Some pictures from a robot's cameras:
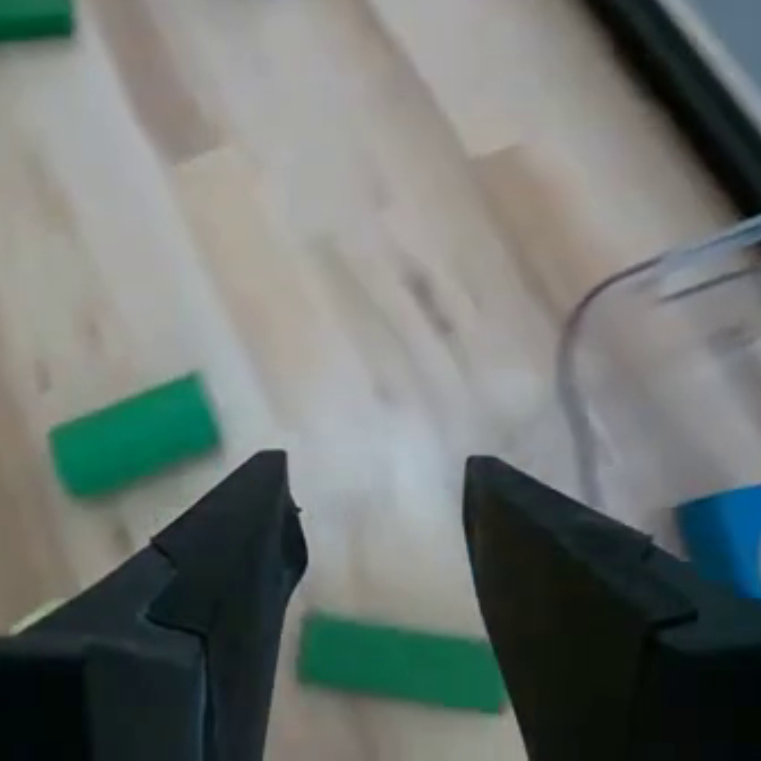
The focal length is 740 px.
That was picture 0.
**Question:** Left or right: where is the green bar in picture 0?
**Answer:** left

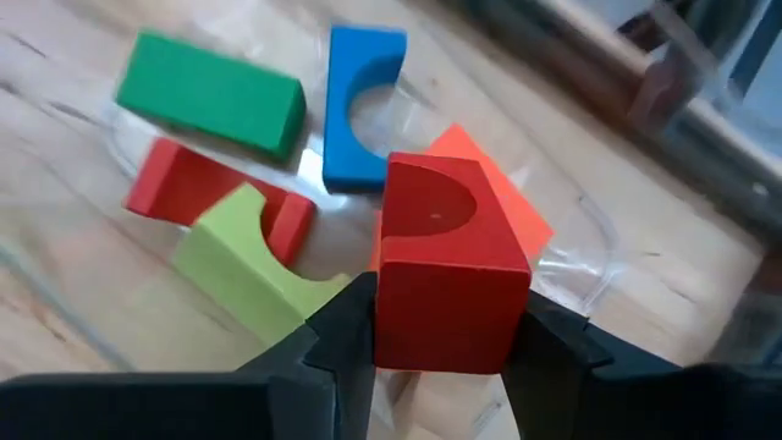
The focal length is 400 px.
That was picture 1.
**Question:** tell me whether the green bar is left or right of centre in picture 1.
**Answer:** left

